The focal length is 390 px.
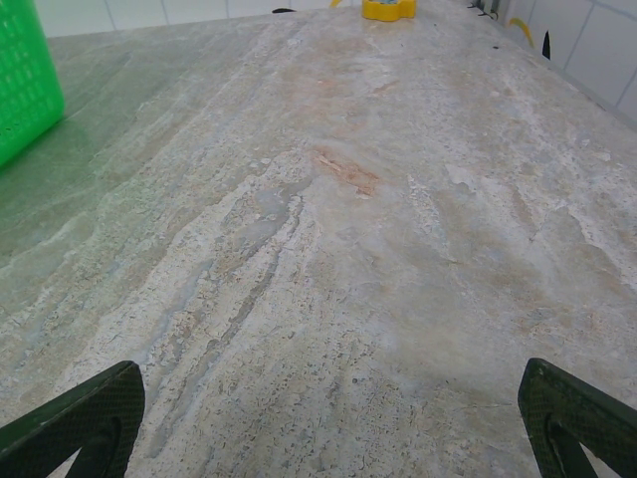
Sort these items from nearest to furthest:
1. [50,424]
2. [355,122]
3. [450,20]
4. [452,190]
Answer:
1. [50,424]
2. [452,190]
3. [355,122]
4. [450,20]

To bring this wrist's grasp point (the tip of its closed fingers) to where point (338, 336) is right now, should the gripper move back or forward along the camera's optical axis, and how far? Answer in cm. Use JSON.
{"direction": "forward", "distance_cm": 5.5}

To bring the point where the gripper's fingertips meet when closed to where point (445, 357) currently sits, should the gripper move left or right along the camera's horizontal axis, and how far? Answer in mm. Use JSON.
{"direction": "right", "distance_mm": 43}

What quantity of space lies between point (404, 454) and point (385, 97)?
0.234m

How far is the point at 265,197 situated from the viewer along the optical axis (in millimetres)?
208

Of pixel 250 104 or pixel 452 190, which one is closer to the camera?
pixel 452 190

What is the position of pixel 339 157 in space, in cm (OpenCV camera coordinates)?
(1.0, -4.8, 23.1)

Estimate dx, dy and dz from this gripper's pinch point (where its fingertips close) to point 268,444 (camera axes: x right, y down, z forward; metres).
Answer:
(-0.019, 0.031, 0.029)

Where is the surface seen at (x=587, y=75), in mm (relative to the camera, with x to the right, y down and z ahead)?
(249, -154, 361)

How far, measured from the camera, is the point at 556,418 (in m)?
0.079

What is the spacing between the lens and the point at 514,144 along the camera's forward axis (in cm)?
23.2

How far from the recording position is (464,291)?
16.1 centimetres

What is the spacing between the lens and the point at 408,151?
0.232m

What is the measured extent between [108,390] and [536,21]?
519mm

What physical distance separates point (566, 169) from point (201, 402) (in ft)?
0.711

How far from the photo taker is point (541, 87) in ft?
0.924

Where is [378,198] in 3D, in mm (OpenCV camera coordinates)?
(29, -21, 204)

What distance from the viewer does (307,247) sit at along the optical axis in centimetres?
18.2

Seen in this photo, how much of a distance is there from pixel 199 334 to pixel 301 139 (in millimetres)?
141

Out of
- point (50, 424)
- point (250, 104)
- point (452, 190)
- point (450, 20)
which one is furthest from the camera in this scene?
point (450, 20)

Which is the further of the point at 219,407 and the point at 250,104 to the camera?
the point at 250,104

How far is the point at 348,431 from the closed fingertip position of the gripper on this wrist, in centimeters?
4.2

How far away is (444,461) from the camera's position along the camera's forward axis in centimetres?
11.8

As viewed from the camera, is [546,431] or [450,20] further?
[450,20]

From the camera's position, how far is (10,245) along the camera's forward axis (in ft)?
0.629

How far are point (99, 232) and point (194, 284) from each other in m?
0.067

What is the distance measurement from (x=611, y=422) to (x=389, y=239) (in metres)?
0.124
